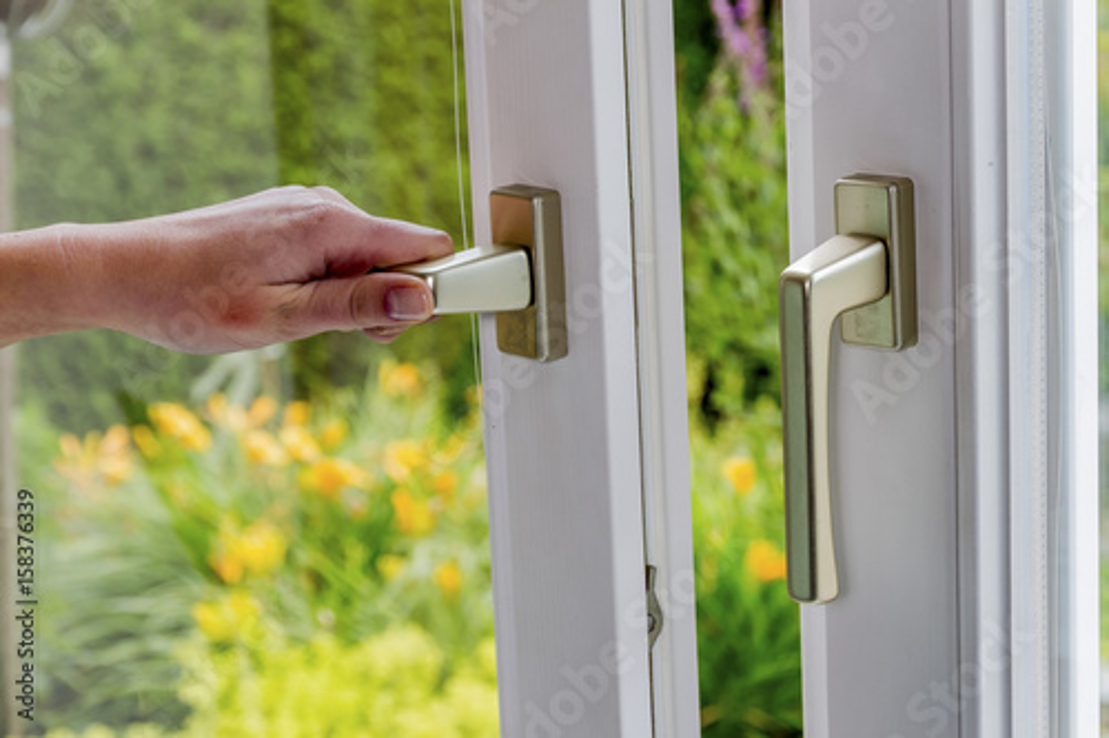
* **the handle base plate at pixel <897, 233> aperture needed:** 3.0 centimeters
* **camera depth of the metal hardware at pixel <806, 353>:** 77.5 centimeters
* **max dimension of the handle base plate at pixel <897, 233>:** 6.5 centimeters
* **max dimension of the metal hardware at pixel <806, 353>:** 16.2 centimeters
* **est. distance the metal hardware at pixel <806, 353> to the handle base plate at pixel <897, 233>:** 5.6 centimeters
